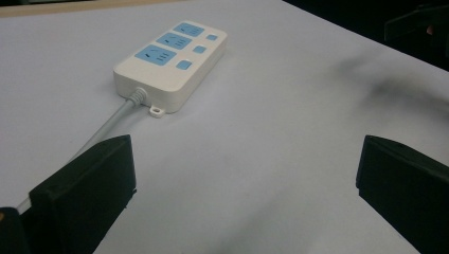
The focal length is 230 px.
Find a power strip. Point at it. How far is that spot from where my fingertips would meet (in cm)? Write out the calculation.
Where the fingertips would meet: at (244, 142), depth ≈ 11.4 cm
Power strip: at (165, 69), depth ≈ 23.6 cm
Ahead = object depth - fingertip depth = 23.6 - 11.4 = 12.2 cm
Right of the fingertips ≈ -7.0 cm
Down from the fingertips ≈ -6.7 cm
Distance = √(ahead² + right² + down²) = √(12.2² + (-7.0)² + (-6.7)²) = 15.6 cm
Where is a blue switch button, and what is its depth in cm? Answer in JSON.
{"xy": [182, 66], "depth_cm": 24.5}
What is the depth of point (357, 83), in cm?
35.4
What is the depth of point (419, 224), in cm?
6.3
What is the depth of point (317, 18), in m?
0.542
